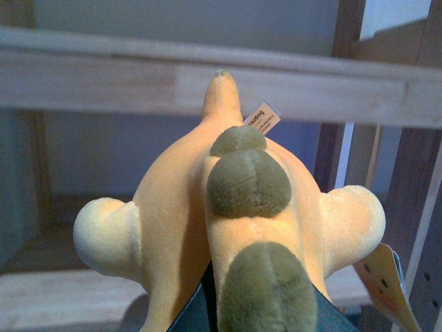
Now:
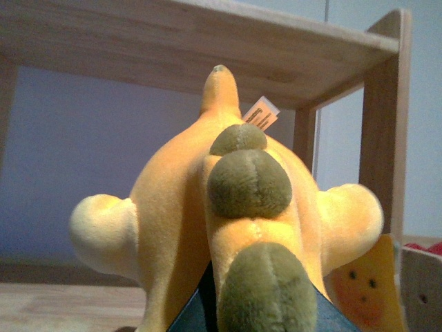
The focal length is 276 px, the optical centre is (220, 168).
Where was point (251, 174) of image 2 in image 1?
moved
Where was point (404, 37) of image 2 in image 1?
out of view
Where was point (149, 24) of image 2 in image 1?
out of view
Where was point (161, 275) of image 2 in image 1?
moved
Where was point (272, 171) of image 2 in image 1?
moved
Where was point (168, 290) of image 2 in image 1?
moved
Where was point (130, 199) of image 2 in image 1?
moved
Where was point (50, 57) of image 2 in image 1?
out of view
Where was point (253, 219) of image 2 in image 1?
moved
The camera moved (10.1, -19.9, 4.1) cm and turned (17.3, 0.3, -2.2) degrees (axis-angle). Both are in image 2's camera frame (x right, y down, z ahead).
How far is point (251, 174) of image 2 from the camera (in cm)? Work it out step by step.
In image 1: it moved, so can't triangulate
Estimated depth ~ 6.9 cm
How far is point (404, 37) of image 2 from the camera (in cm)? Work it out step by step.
In image 1: out of view, so can't triangulate
Estimated depth ~ 33.3 cm
